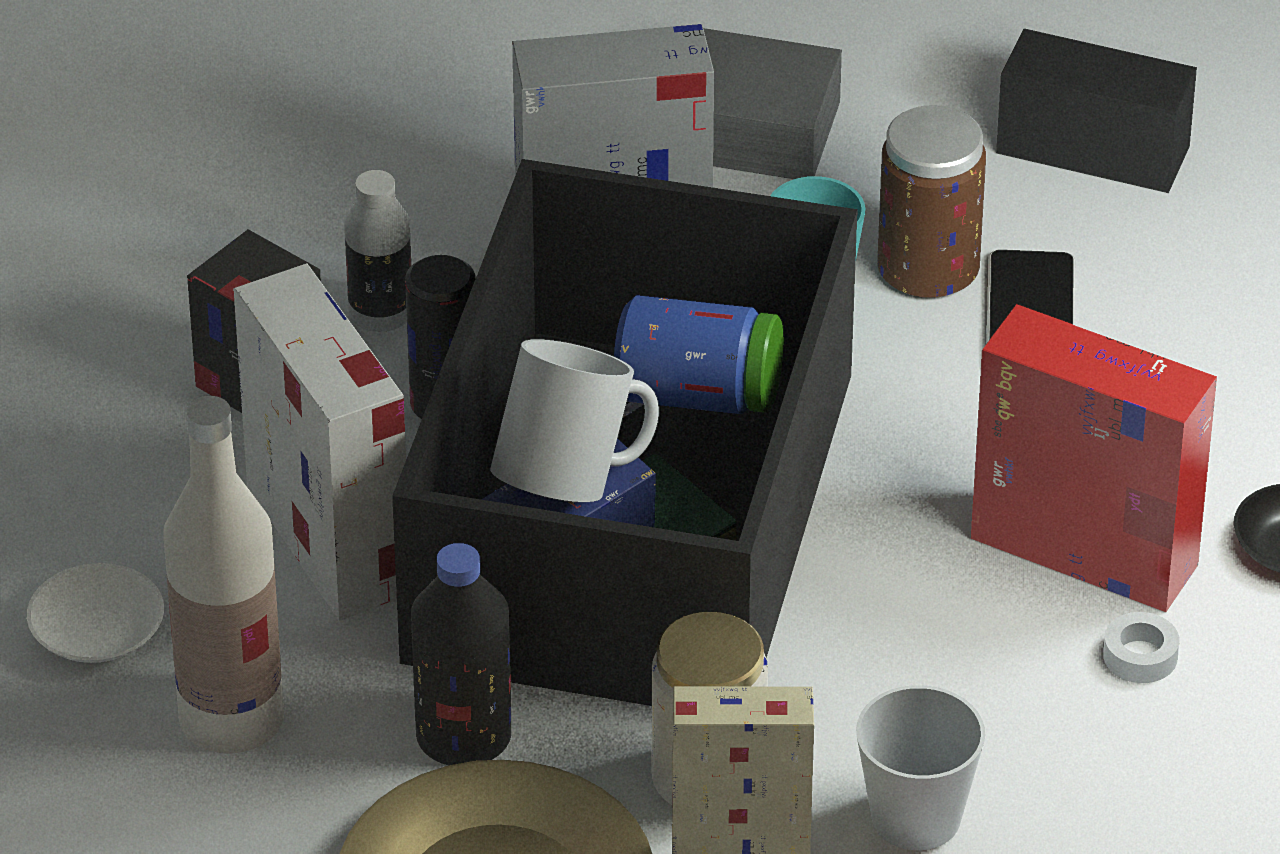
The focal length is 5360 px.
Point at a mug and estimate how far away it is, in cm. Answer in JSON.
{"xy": [567, 421], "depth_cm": 382.9}
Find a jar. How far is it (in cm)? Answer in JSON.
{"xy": [931, 201], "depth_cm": 413.9}
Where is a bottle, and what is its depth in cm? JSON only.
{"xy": [461, 662], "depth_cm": 377.3}
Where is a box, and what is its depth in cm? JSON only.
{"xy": [772, 103], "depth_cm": 430.1}
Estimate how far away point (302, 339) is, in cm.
387.8
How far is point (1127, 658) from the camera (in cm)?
389.9
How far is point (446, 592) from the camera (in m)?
3.76
